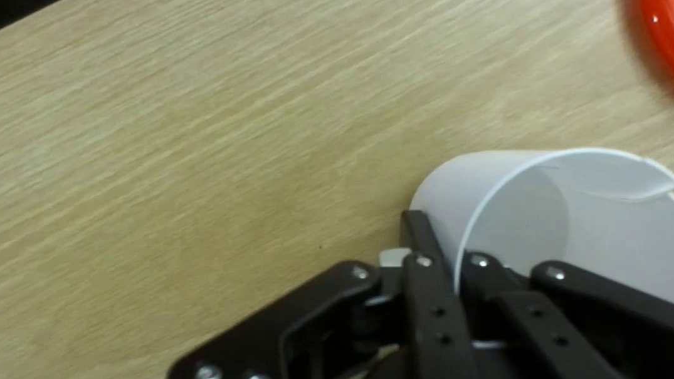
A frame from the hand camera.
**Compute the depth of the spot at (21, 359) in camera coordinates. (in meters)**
Looks like 0.205m.

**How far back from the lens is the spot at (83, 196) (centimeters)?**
Close to 20.5cm.

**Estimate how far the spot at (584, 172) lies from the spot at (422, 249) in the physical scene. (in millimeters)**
It's about 81mm.

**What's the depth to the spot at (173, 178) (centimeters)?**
Depth: 20.5cm.

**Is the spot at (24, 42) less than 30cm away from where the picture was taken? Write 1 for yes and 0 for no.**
1

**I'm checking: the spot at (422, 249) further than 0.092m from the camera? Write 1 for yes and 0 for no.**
1

